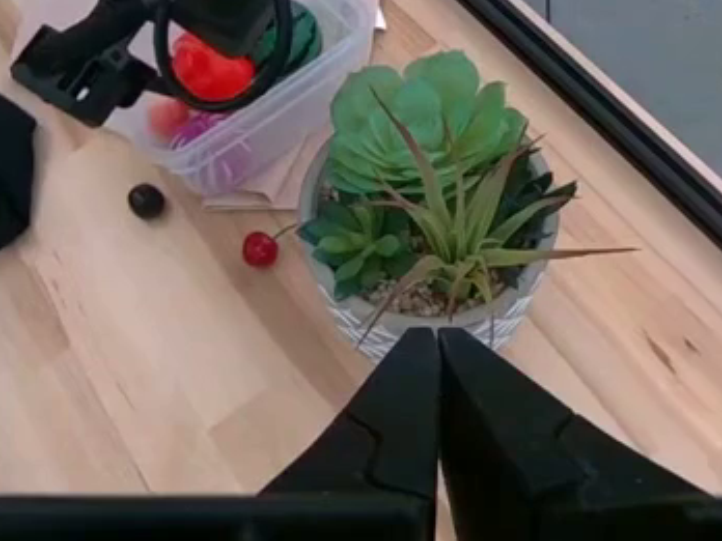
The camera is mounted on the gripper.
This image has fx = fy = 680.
### What lateral correction lines the TCP up with the small red ball at <264, 247>? Give it in meters.
left 0.088 m

### Need the left-right offset of the dark ball at <146, 200> wrt the fingertips. Give it in meters.
left 0.174 m

### Along the approach axis only, how far from the fingertips to the dark ball at <146, 200>? Give it in meters.
0.353 m

### What is the forward (approach-axis) distance from the jaw tips to the small red ball at <264, 247>? Give it in meters.
0.323 m

